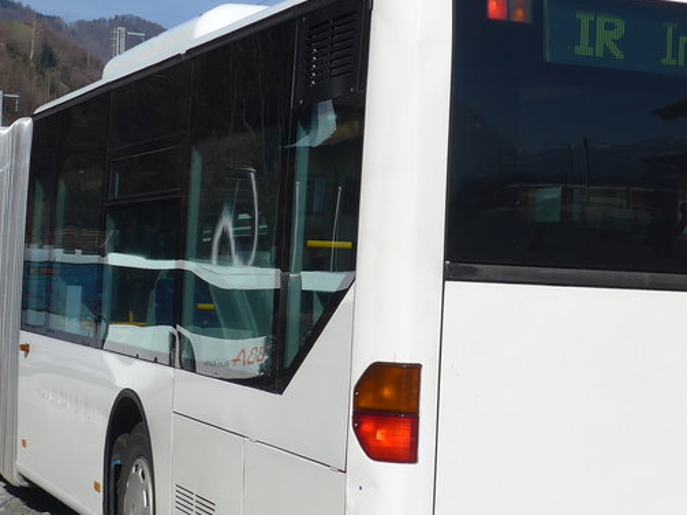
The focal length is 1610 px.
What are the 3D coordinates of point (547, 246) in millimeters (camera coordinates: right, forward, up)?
(704, 5532, 38)

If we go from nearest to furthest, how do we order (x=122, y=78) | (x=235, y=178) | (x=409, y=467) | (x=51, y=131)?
(x=409, y=467) < (x=235, y=178) < (x=122, y=78) < (x=51, y=131)

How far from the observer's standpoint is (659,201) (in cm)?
569

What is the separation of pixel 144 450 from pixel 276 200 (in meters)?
2.18

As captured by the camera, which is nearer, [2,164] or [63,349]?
[63,349]

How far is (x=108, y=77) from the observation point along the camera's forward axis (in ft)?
32.1

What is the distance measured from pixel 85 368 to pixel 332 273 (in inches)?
153

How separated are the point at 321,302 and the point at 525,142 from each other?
922 mm

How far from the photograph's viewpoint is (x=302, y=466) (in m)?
5.80

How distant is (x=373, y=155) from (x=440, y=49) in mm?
419

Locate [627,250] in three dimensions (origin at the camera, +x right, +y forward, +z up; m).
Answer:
(1.01, 5.64, 0.02)

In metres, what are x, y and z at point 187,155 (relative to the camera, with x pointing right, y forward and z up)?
(-0.71, 7.49, 0.47)

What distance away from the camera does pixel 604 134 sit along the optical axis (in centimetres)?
564

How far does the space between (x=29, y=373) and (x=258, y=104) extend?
492 centimetres

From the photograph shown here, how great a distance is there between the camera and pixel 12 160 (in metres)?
11.8

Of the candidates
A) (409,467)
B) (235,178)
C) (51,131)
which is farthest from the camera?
(51,131)

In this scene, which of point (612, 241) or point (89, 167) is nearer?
point (612, 241)

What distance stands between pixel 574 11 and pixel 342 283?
1.27m

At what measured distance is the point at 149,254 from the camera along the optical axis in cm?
799

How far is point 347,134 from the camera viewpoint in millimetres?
5653

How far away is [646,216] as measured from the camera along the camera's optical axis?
5.67 m

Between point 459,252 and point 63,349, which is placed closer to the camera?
point 459,252

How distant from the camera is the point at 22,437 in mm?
11216
